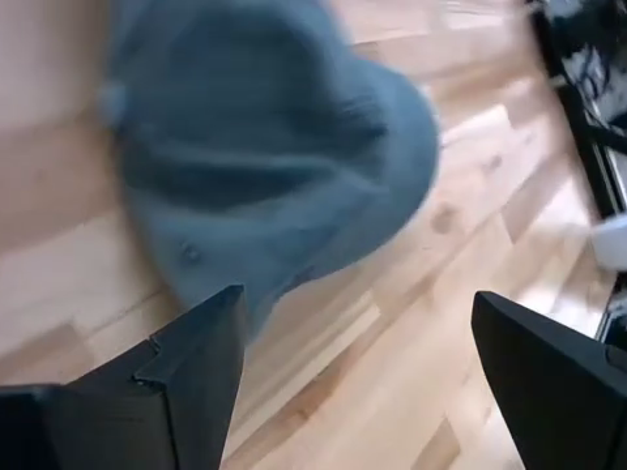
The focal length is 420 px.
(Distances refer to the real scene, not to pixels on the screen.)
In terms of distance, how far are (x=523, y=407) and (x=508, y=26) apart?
2.054ft

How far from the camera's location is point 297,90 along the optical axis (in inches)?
7.51

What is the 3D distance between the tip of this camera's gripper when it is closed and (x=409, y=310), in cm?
21.8

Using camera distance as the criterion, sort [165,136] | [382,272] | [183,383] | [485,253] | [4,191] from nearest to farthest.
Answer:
[183,383] → [4,191] → [165,136] → [382,272] → [485,253]

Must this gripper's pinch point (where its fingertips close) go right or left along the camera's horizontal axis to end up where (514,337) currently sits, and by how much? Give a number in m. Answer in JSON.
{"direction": "right", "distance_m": 0.025}

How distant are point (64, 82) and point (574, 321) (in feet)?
1.94

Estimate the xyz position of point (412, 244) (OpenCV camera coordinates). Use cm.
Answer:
(7.9, 0.8, 33.3)

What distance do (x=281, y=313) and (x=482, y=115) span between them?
13.86 inches

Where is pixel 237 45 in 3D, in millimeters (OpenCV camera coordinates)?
(-32, -81, 183)

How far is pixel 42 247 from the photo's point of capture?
0.17 meters

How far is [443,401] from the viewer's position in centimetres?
32.2

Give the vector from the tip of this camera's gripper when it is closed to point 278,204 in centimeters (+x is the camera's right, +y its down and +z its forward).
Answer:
(-3.2, -3.4, 8.9)

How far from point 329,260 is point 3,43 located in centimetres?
16.6

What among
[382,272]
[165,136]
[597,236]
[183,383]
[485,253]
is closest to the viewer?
[183,383]

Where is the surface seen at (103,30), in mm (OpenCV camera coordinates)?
(-100, -97, 207)

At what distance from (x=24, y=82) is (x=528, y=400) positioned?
0.700ft

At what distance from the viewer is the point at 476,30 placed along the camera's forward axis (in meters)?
0.49

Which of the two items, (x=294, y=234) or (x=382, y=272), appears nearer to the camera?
(x=294, y=234)

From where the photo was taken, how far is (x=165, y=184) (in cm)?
19.9

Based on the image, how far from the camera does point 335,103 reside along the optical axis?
195 millimetres

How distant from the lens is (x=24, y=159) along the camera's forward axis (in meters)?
0.18

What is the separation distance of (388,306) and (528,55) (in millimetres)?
506

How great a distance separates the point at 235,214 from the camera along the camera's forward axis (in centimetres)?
19.7

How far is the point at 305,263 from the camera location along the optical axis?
19.8cm

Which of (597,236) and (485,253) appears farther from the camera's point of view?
(597,236)

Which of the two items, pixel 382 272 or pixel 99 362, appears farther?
pixel 382 272

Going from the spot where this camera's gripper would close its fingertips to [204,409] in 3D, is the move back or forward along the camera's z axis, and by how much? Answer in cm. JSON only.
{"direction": "back", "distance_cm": 3.4}
